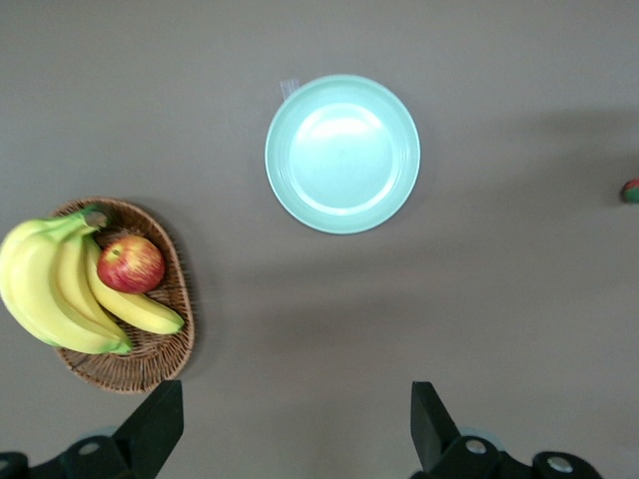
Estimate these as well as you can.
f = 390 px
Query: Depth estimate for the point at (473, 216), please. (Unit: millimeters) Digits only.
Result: 527
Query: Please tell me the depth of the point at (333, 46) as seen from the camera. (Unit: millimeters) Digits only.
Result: 491
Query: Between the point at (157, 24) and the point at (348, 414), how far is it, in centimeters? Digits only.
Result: 59.9
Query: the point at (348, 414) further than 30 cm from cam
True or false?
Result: True.
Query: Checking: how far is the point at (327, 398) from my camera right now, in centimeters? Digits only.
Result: 57.6
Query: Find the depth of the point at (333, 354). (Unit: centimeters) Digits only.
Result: 56.3
